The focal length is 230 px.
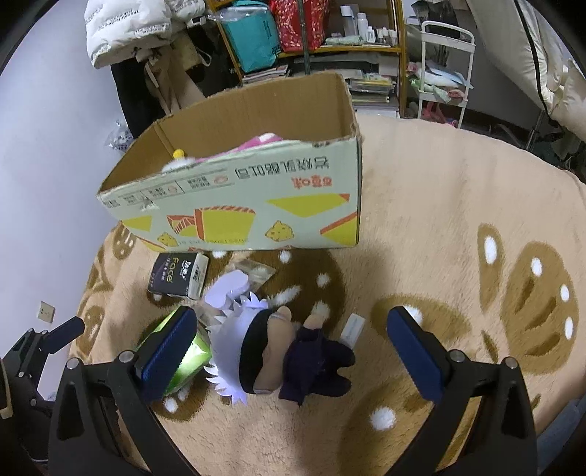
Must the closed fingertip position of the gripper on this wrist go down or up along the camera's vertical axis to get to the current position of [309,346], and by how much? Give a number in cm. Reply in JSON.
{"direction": "down", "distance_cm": 3.2}

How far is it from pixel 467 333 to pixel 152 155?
0.396 metres

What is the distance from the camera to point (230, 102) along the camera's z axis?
21.5cm

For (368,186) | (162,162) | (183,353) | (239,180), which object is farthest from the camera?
(162,162)

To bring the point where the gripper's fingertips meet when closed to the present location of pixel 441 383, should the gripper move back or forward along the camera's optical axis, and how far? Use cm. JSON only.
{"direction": "back", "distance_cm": 7.7}

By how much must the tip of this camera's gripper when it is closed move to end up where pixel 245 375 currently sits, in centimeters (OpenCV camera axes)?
(-3.3, 5.3, 0.3)

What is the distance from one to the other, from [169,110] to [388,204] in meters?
0.997

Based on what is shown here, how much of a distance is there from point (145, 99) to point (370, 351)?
3.426 feet

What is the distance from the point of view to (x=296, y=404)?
12.1 centimetres

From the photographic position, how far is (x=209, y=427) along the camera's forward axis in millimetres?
149

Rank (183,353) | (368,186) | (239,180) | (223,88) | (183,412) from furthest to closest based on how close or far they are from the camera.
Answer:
(223,88), (368,186), (183,412), (239,180), (183,353)

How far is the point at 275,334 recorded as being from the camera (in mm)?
145

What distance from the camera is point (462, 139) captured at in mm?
254

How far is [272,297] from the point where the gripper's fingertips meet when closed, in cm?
7.2

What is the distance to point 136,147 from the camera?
0.685 ft

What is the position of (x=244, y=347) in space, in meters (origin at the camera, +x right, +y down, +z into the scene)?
(-0.032, 0.070, 0.139)

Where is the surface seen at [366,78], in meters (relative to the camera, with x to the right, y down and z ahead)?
(0.305, -0.676, 0.713)

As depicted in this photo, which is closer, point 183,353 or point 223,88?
point 183,353

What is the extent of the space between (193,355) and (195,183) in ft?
0.447

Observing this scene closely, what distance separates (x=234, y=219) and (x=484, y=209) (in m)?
0.265

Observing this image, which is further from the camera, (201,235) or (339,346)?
(201,235)

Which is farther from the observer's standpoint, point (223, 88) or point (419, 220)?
point (223, 88)

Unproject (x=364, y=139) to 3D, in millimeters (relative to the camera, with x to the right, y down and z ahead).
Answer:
(101, -145, 281)

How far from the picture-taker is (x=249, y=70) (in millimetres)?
704

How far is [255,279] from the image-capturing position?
0.640ft

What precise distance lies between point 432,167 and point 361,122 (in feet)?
0.459

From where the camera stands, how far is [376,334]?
16.2 centimetres
